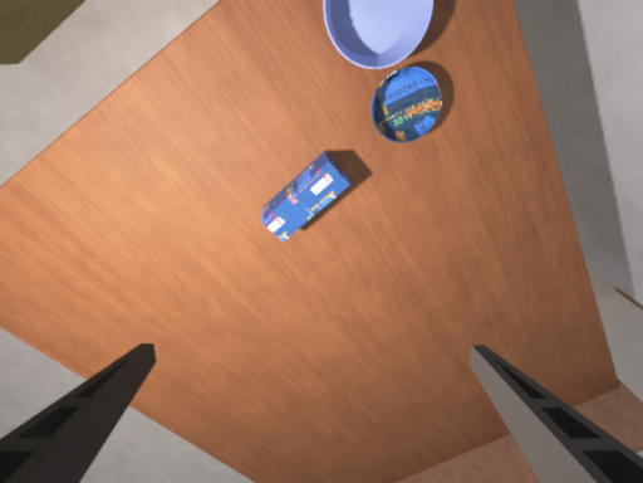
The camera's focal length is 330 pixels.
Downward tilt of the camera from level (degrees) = 61
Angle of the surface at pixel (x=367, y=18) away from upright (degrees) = 90
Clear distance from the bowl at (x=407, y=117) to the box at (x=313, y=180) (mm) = 65
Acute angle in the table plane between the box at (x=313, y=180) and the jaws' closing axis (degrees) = 42
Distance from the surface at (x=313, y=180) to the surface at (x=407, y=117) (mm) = 144
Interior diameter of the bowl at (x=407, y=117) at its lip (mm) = 80
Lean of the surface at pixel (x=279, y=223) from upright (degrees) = 90
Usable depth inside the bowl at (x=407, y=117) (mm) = 23
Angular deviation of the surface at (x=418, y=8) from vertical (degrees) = 14
